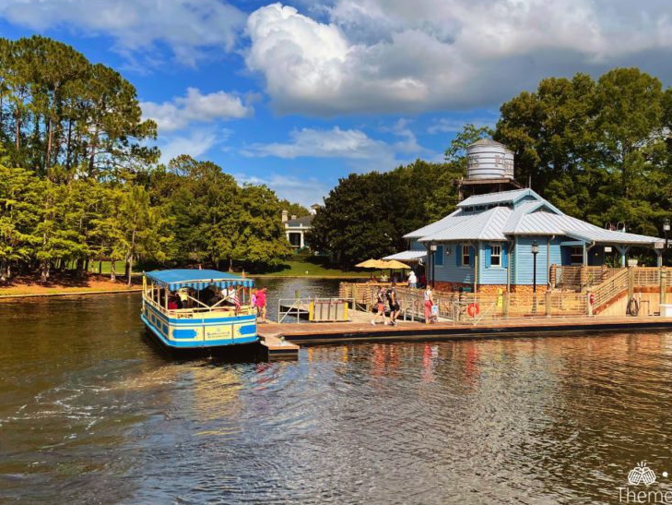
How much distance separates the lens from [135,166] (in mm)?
79978

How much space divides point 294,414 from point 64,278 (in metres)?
59.2

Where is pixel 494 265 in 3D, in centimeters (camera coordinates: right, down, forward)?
(1091, 89, 4080)

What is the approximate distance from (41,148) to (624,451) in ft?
257

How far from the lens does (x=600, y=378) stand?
21.1 metres

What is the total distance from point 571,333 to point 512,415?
16.8m

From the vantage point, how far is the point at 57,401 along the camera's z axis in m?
18.7

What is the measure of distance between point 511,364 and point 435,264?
2326cm

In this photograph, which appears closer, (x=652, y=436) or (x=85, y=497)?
(x=85, y=497)

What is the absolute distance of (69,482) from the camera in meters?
12.5

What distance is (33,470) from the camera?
13.1m

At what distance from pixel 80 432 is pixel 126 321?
24380mm

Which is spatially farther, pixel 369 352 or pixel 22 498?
pixel 369 352

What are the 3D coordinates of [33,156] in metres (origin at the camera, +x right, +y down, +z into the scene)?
(-36.53, -11.64, 74.56)

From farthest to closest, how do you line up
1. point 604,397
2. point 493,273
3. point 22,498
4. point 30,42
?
point 30,42 > point 493,273 > point 604,397 > point 22,498

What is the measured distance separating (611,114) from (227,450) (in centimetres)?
5642

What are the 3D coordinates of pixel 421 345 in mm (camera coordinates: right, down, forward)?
(4102, 4431, 28564)

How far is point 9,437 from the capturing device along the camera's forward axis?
15331 mm

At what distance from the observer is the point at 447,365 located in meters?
23.8

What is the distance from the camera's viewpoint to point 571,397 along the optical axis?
730 inches

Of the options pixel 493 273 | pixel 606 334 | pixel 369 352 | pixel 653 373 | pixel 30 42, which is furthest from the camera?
pixel 30 42

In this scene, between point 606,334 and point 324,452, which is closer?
point 324,452

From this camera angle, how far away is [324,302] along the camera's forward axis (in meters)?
33.7
